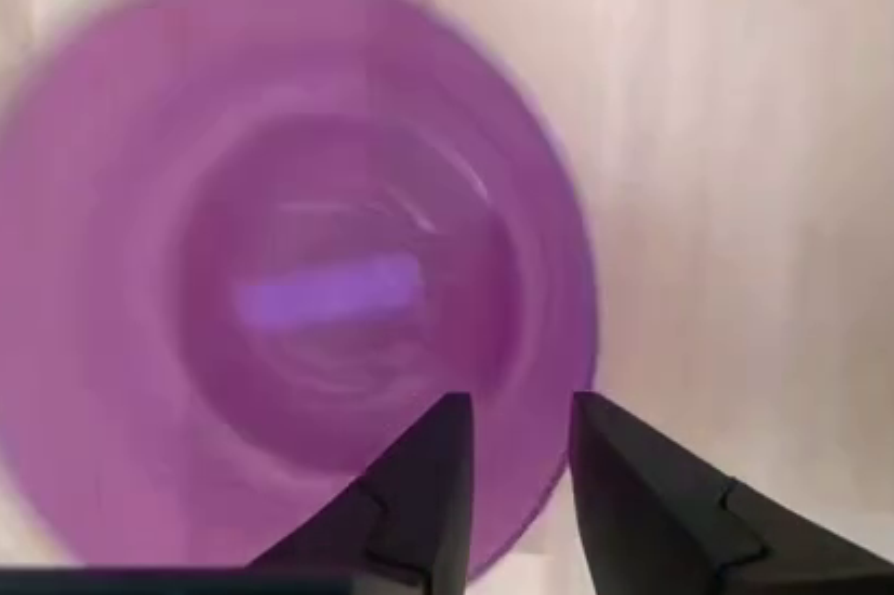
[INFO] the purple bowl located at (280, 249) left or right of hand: Left
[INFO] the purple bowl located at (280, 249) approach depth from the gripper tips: 0.06 metres
